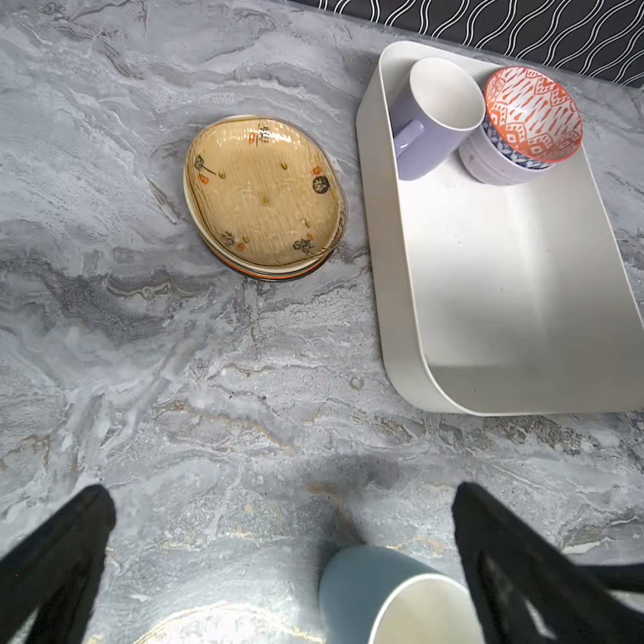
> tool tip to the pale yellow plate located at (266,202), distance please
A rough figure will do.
0.29m
